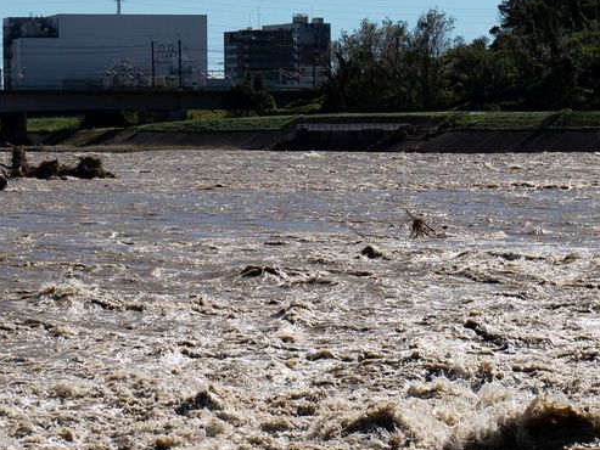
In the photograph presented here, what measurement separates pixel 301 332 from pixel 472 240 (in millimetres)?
11071

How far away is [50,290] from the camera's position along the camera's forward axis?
57.7ft

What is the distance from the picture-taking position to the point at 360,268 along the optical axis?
20.4m

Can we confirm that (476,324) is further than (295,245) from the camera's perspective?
No

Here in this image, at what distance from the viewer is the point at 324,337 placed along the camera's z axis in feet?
47.0

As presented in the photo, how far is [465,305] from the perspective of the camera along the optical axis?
16351 mm

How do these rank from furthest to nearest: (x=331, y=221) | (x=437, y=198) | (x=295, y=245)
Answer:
1. (x=437, y=198)
2. (x=331, y=221)
3. (x=295, y=245)

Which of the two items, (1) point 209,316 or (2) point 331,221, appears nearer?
(1) point 209,316

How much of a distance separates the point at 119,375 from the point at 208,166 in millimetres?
54535

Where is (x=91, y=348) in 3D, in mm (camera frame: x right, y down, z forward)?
(-1662, 1003, 13876)

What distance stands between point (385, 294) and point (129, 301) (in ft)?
8.51

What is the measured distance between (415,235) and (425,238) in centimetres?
72

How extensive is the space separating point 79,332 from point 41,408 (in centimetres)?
347

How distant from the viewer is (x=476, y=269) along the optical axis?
19962mm

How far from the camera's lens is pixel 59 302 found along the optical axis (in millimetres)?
16818

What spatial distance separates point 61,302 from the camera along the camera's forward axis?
16.8 meters

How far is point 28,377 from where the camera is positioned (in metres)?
12.5

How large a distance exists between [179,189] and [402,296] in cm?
2775

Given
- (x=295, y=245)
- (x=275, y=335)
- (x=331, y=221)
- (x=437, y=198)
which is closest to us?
(x=275, y=335)

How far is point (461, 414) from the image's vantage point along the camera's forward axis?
34.8ft

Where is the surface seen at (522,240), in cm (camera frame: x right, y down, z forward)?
(340, 23, 2540)

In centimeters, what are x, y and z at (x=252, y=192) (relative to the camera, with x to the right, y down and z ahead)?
(-118, -82, 4320)
